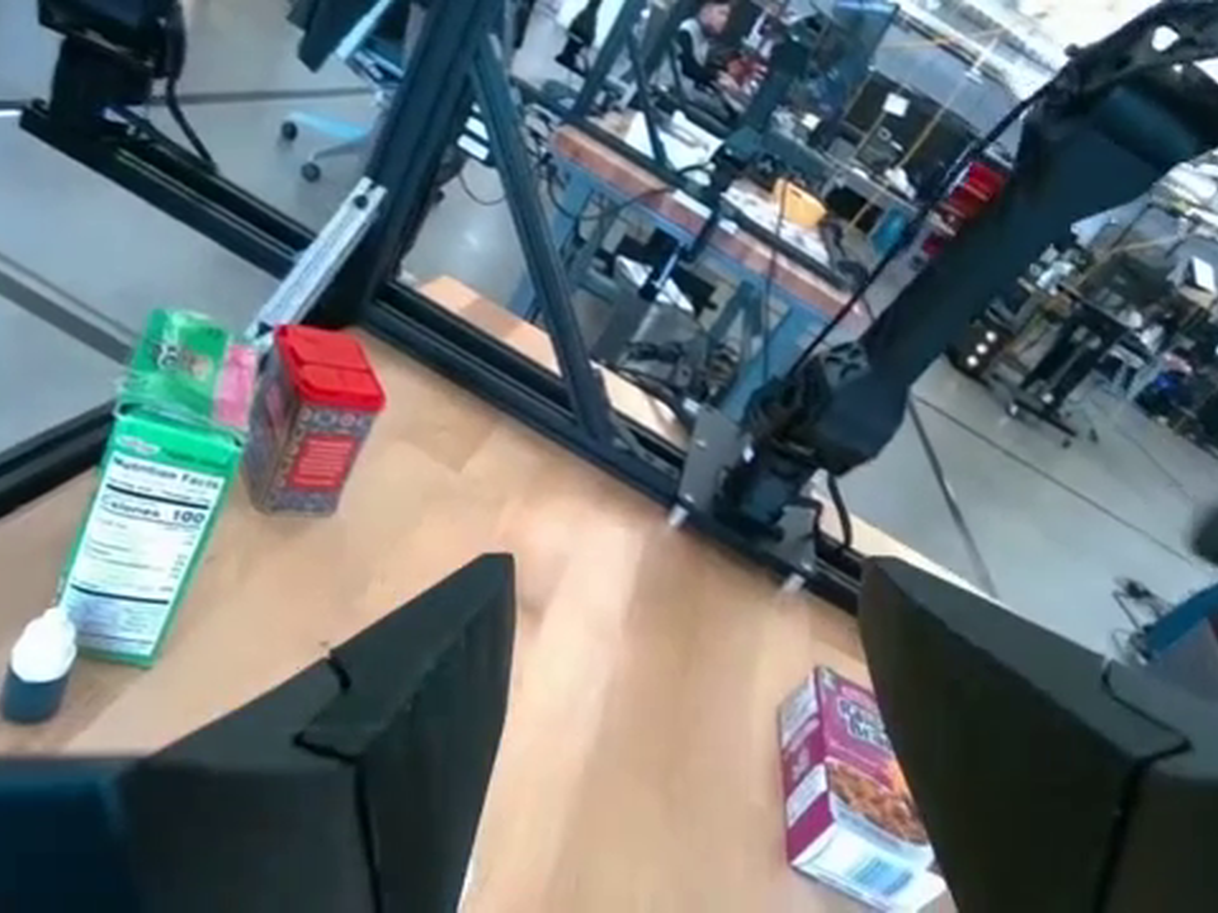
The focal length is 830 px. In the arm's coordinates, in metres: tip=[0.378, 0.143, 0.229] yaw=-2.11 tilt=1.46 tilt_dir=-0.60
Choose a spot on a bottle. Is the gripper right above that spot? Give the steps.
Bottle: pixel (46, 647)
Spot straight below the gripper: below the image
Error right in the image ≈ -0.128 m
Error up in the image ≈ 0.128 m
Image right, in the arm's axes = (cos(yaw), sin(yaw)) = (cos(-2.11), sin(-2.11)) = (-0.513, -0.858)
Image up, in the arm's axes = (-sin(yaw), cos(yaw)) = (0.858, -0.513)
Move = error right × image right + error up × image up = -0.128 × (-0.513, -0.858) + 0.128 × (0.858, -0.513) = (0.175, 0.044) m
Target = tip + move = (0.378, 0.143) + (0.175, 0.044) = (0.553, 0.187) m
Length of the move = √(0.175² + 0.044²) = 0.180 m
Lined up (within 0.02 m)? 0.180 ≥ 0.02, so no
